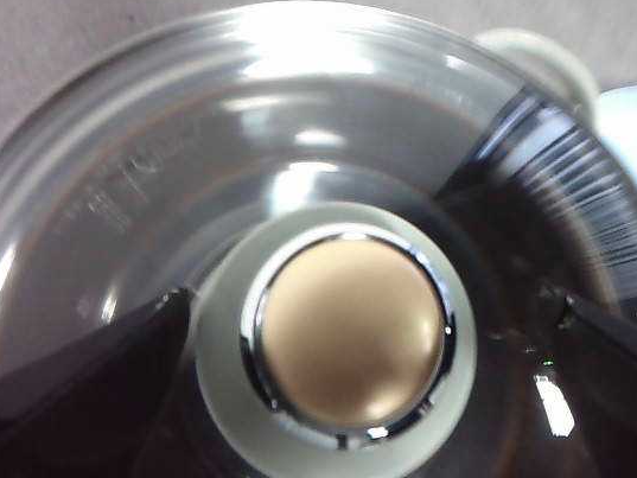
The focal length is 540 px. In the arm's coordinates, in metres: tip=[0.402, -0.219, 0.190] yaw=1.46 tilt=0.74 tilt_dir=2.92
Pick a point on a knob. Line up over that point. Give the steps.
Knob: at (349, 323)
Going straight down, the gripper lands at: (363, 302)
Gap right in the picture ≈ -0.004 m
Gap up in the picture ≈ -0.008 m
Picture right, in the arm's axes = (cos(yaw), sin(yaw)) = (cos(1.46), sin(1.46)) = (0.111, 0.994)
Picture up, in the arm's axes = (-sin(yaw), cos(yaw)) = (-0.994, 0.111)
Move = gap right * picture right + gap up * picture up = -0.004 * (0.111, 0.994) + (-0.008) * (-0.994, 0.111) = (0.008, -0.005) m
Goal = tip + move = (0.402, -0.219) + (0.008, -0.005) = (0.410, -0.224) m
Length of the move = sqrt(0.008^2 + (-0.005)^2) = 0.009 m
Lined up to begin with (within 0.02 m)? 0.009 < 0.02, so yes
